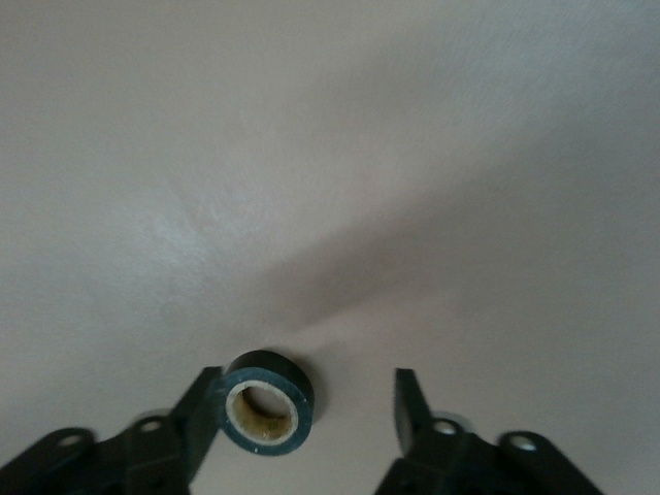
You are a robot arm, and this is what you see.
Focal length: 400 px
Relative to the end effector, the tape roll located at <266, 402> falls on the left.
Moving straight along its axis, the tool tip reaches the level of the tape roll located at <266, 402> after 5.9 cm.
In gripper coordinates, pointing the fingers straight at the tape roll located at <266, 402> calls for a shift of 2.8 cm to the left and 2.9 cm down.
